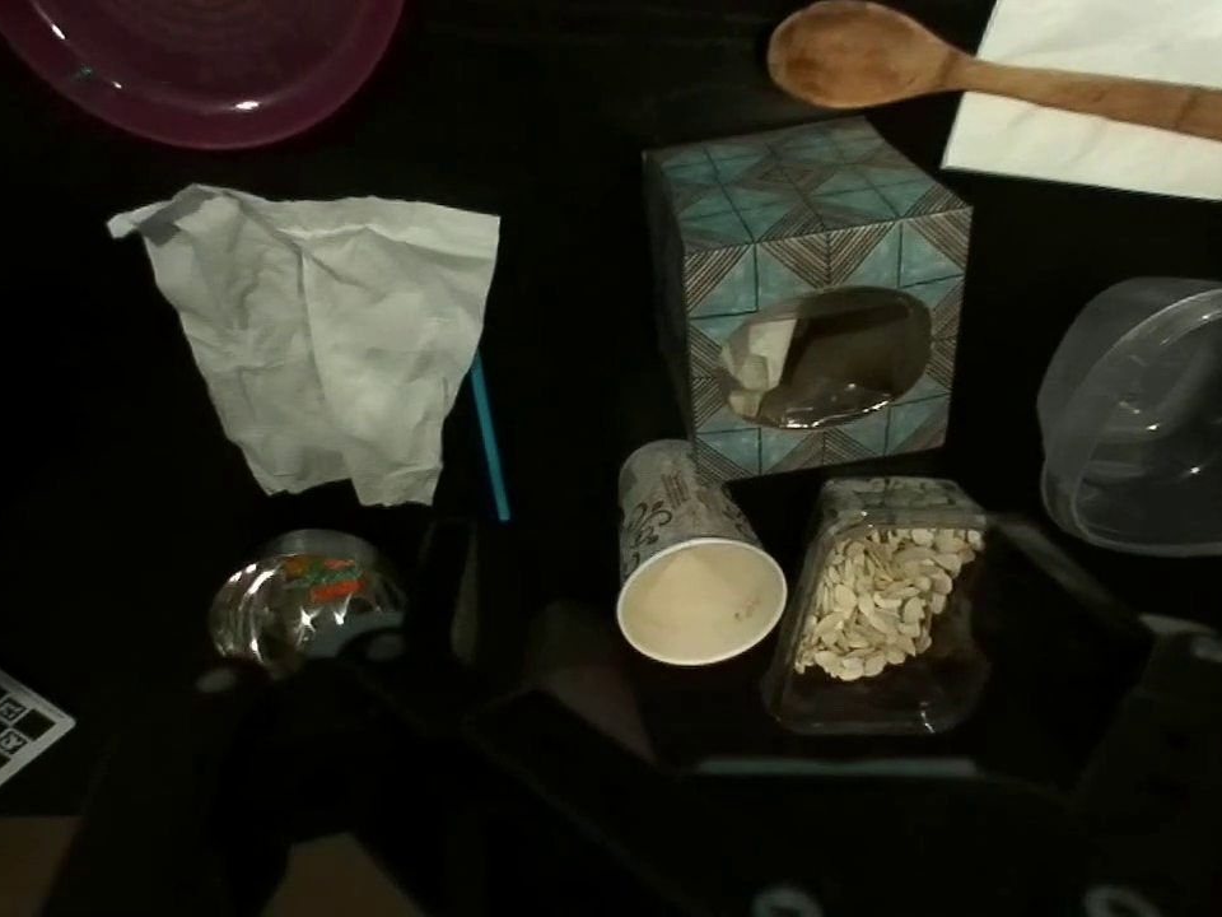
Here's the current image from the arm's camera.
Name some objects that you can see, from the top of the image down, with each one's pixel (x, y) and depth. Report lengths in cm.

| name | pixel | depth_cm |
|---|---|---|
| blue patterned tissue box | [742, 226] | 36.6 |
| crumpled white paper | [330, 340] | 49.3 |
| crumpled white paper | [755, 358] | 43.0 |
| clear plastic container | [876, 538] | 57.6 |
| paper cup | [699, 586] | 51.5 |

